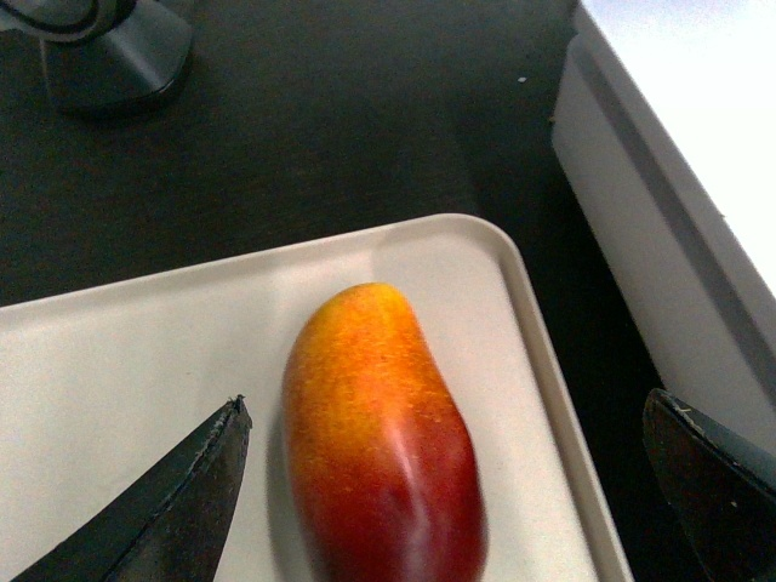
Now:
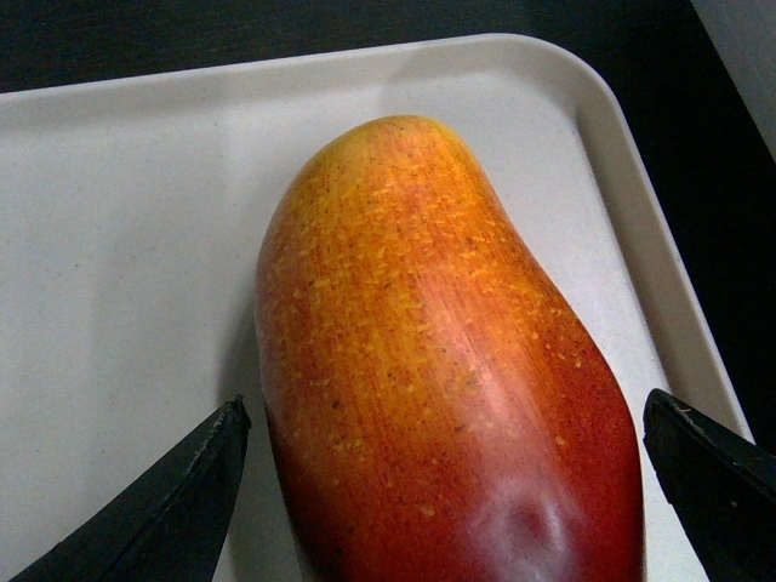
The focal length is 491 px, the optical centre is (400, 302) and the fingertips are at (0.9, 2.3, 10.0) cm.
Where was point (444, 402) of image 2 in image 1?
[357, 437]
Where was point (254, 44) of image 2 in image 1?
[296, 226]
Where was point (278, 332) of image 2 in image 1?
[288, 407]
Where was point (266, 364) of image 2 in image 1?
[284, 424]
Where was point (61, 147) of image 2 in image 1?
[182, 301]
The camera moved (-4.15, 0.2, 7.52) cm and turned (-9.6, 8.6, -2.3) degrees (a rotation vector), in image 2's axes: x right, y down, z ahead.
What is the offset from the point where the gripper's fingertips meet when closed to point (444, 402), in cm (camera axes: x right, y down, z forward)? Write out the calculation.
Same point in image 1: (357, 437)
Lens distortion: small
With the camera's turn undone = (357, 437) rotated by (9.6, -8.6, 2.3) degrees = (280, 350)
Parallax in x = 280 - 444 = -164 px
Pixels from centre = 280 - 400 = -120 px
Depth = (focal length * move right - pixels from centre * move ahead) / parallax = (491 * (-4.15) - (-120) * 7.52) / (-164) = (-2037.65 - (-902.4)) / (-164) = -1135.25 / (-164) = 6.9 cm
Right of the camera = (x - centre x) * depth / focal length = (444 - 400) * 6.9 / 491 = 0.6 cm
Down from the camera = (y - centre y) * depth / focal length = (402 - 302) * 6.9 / 491 = 1.4 cm
From the fingertips = (right, down, depth) - fingertips = (0.6, 1.4, 6.9) - (0.9, 2.3, 10.0) = (-0.3, -0.9, -3.1) cm
Would the fingertips close on that exact spot? no
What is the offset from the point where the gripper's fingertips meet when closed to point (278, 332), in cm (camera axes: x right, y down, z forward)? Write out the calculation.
Same point in image 1: (288, 407)
Lens distortion: small
With the camera's turn undone = (288, 407) rotated by (9.6, -8.6, 2.3) degrees = (208, 320)
Parallax in x = 208 - 278 = -70 px
Pixels from centre = 208 - 400 = -192 px
Depth = (focal length * move right - pixels from centre * move ahead) / parallax = (491 * (-4.15) - (-192) * 7.52) / (-70) = (-2037.65 - (-1443.84)) / (-70) = -593.81 / (-70) = 8.5 cm
Right of the camera = (x - centre x) * depth / focal length = (278 - 400) * 8.5 / 491 = -2.1 cm
Down from the camera = (y - centre y) * depth / focal length = (332 - 302) * 8.5 / 491 = 0.5 cm
From the fingertips = (right, down, depth) - fingertips = (-2.1, 0.5, 8.5) - (0.9, 2.3, 10.0) = (-3.0, -1.8, -1.5) cm
Would the fingertips close on that exact spot? no
